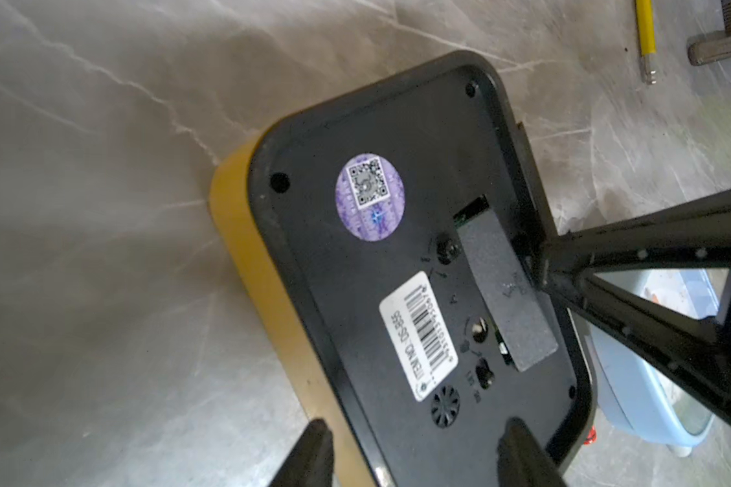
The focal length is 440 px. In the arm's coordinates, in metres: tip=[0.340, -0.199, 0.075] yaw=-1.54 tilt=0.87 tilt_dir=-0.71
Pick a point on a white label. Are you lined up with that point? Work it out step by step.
White label: pixel (410, 308)
Going straight down, the gripper lands at: (353, 415)
Offset right in the picture ≈ 0.019 m
Offset up in the picture ≈ 0.024 m
Picture right, in the arm's axes = (cos(yaw), sin(yaw)) = (cos(-1.54), sin(-1.54)) = (0.031, -1.000)
Picture up, in the arm's axes = (-sin(yaw), cos(yaw)) = (1.000, 0.031)
Move = offset right × picture right + offset up × picture up = 0.019 × (0.031, -1.000) + 0.024 × (1.000, 0.031) = (0.025, -0.018) m
Target = tip + move = (0.340, -0.199) + (0.025, -0.018) = (0.365, -0.217) m
Distance to move = √(0.025² + (-0.018)²) = 0.031 m
Lined up (within 0.02 m)? 0.031 ≥ 0.02, so no
